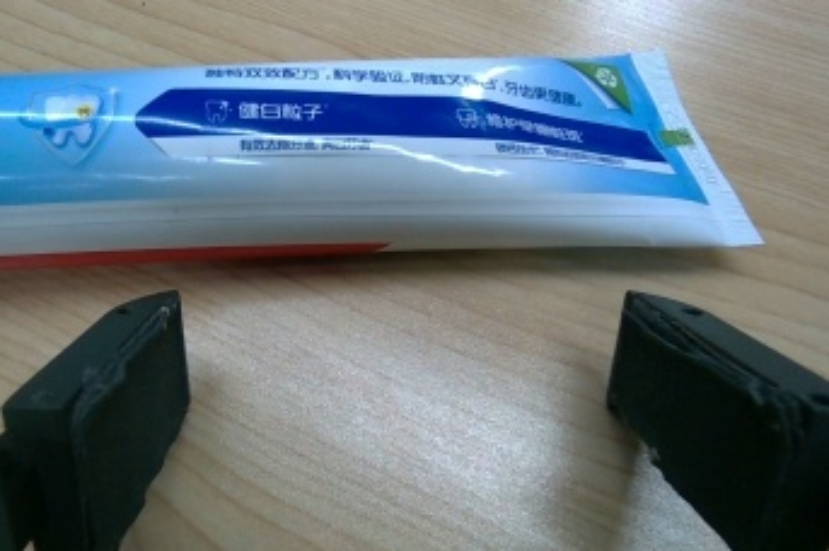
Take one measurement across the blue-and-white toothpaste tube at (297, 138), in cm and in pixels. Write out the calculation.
Real size ≈ 3.6 cm
Edge pixels: (295, 65), (300, 246)
Apparent size = sqrt((300 - 295)^2 + (246 - 65)^2) = 181 px
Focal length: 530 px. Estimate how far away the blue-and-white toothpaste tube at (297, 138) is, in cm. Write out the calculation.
Distance from the camera = focal length * real size / apparent size = 530 * 3.6 / 181 = 10.5 cm
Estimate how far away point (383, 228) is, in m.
0.104
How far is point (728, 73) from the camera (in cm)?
14.6
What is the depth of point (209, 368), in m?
0.107
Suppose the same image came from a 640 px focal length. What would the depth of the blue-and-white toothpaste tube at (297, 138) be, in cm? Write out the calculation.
Distance from the camera = focal length * real size / apparent size = 640 * 3.6 / 181 = 12.7 cm
